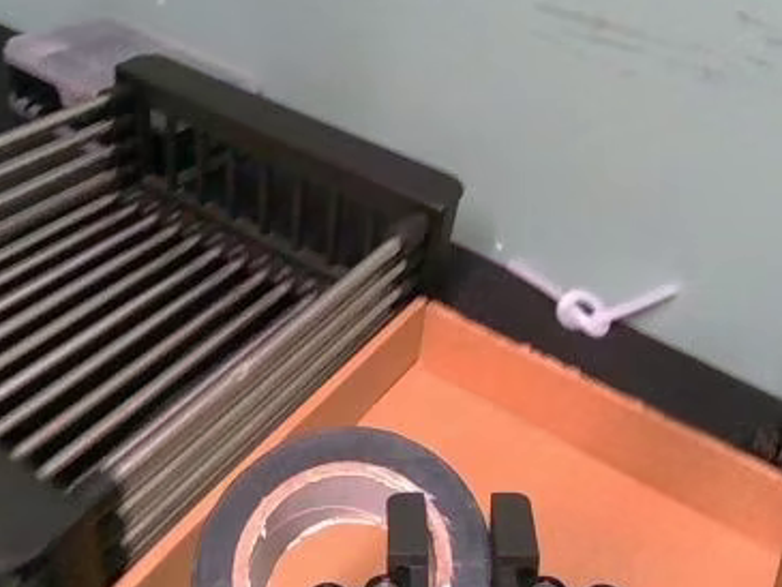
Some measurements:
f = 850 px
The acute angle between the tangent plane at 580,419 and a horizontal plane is 87 deg.
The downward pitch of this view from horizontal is 38 deg.
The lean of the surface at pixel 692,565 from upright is 89 deg.
